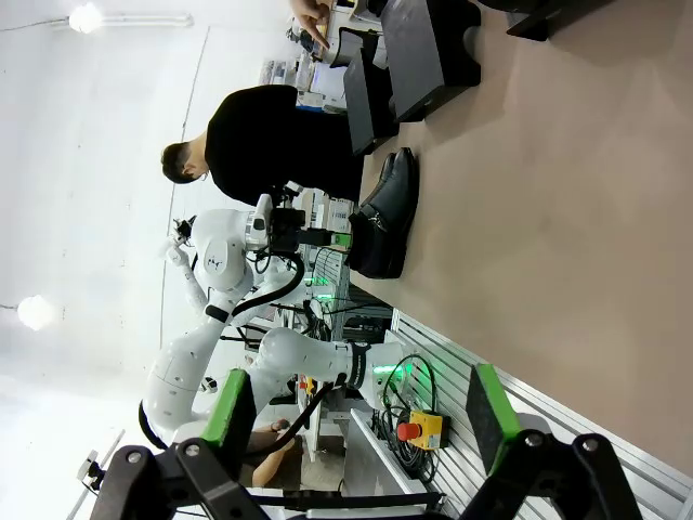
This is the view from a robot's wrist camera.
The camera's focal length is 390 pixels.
Input: Report the depth value at the spot at pixel x=57, y=140. In centimeters, please.
Output: 395 cm
Input: is the spot at pixel x=461, y=129 closer than 120 cm to the camera
True or false?
Output: true
Input: Could you tell me how far apart the spot at pixel x=9, y=218 and the spot at pixel x=461, y=129 really are? In centimeters, please.
Output: 560 cm
Input: Depth reading at the spot at pixel x=200, y=98? In centimeters, please.
Output: 461 cm
Input: What's the depth of the spot at pixel x=9, y=218 in this frame? In centimeters, please.
Output: 374 cm
Input: what depth is the spot at pixel x=118, y=27 at
In centimeters, please.
Output: 412 cm
Input: At what distance from the camera does the spot at pixel x=86, y=445 appear? In centimeters, please.
Output: 286 cm
